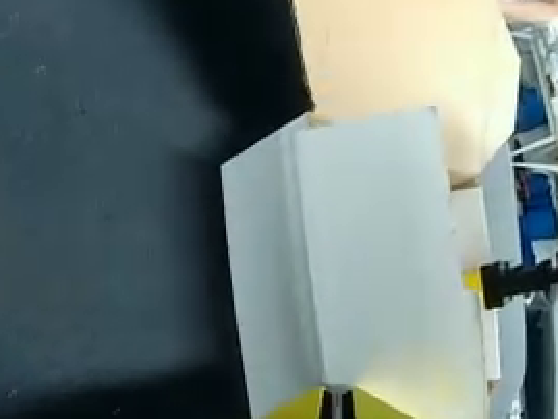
The scene depth at the point at (x=310, y=19) is 119 mm.
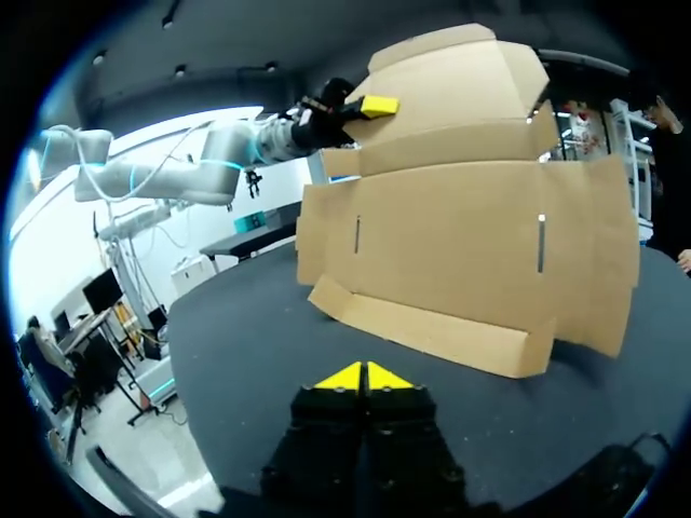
The scene depth at the point at (x=343, y=283) is 296 mm.
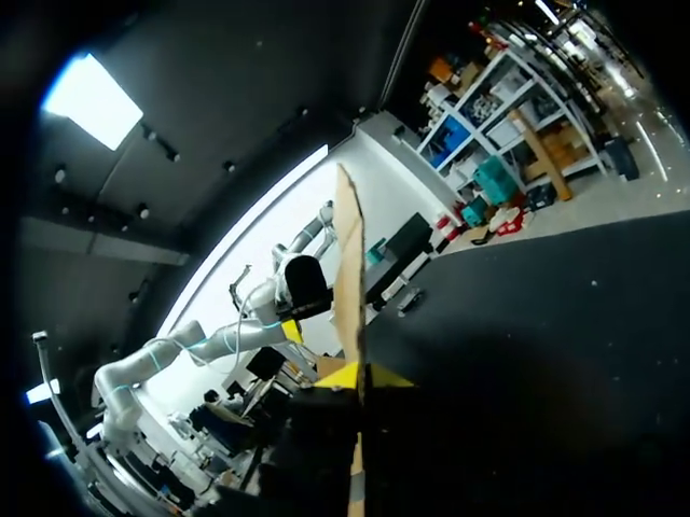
The scene depth at the point at (x=450, y=200) is 3285 mm.
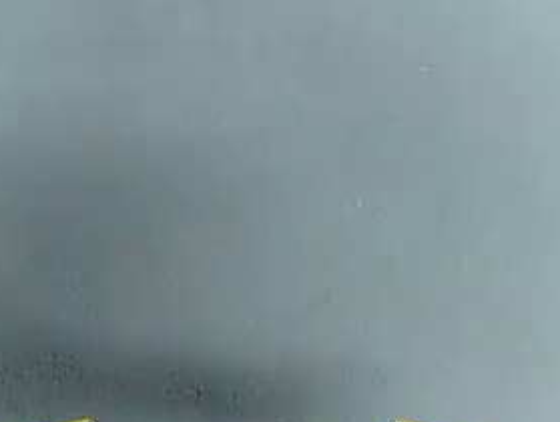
The scene depth at the point at (x=382, y=103) is 169 mm.
